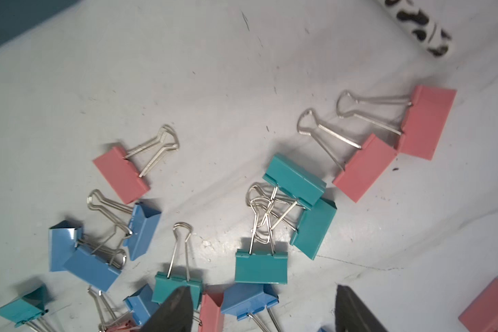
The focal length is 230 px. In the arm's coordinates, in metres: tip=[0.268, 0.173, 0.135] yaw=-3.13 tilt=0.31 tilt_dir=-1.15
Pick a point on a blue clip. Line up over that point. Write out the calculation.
Blue clip: at (249, 297)
Spot straight below the gripper: (281, 201)
Offset right in the image ≈ -0.028 m
Offset up in the image ≈ -0.088 m
Image right, in the arm's axes = (cos(yaw), sin(yaw)) = (cos(-3.13), sin(-3.13)) = (-1.000, -0.012)
Image up, in the arm's axes = (-sin(yaw), cos(yaw)) = (0.012, -1.000)
Move = offset right * image right + offset up * image up = -0.028 * (-1.000, -0.012) + (-0.088) * (0.012, -1.000) = (0.027, 0.088) m
Goal = tip + move = (0.268, 0.173) + (0.027, 0.088) = (0.295, 0.261) m
Distance to move = sqrt(0.027^2 + 0.088^2) = 0.092 m
Lined up to begin with (within 0.02 m)? 0.092 >= 0.02, so no
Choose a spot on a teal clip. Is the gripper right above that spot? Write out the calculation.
Teal clip: at (261, 268)
Spot straight below the gripper: (281, 201)
Offset right in the image ≈ -0.018 m
Offset up in the image ≈ -0.060 m
Image right, in the arm's axes = (cos(yaw), sin(yaw)) = (cos(-3.13), sin(-3.13)) = (-1.000, -0.012)
Image up, in the arm's axes = (-sin(yaw), cos(yaw)) = (0.012, -1.000)
Move = offset right * image right + offset up * image up = -0.018 * (-1.000, -0.012) + (-0.060) * (0.012, -1.000) = (0.017, 0.060) m
Goal = tip + move = (0.268, 0.173) + (0.017, 0.060) = (0.285, 0.233) m
Distance to move = sqrt(0.017^2 + 0.060^2) = 0.062 m
Lined up (within 0.02 m)? 0.062 >= 0.02, so no
